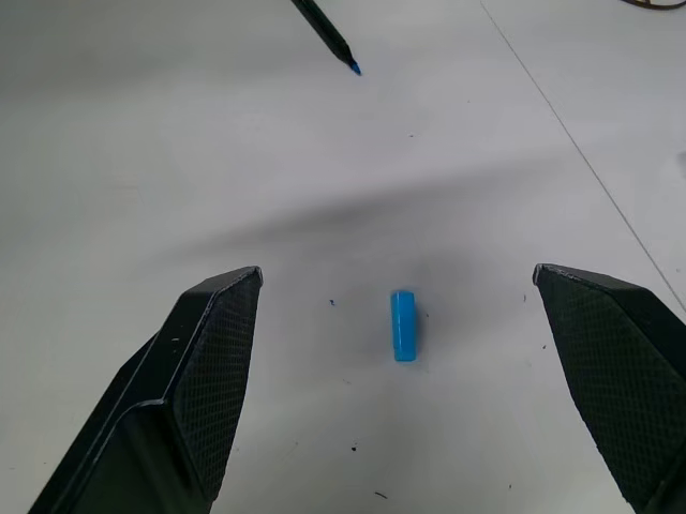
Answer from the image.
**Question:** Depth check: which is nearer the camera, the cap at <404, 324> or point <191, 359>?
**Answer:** point <191, 359>

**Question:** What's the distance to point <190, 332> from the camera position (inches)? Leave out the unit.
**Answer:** 2.6

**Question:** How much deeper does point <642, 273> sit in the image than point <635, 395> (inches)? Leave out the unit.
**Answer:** 8.0

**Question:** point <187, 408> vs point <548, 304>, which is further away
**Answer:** point <548, 304>

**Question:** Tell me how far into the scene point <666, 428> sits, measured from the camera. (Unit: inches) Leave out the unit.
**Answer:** 2.4

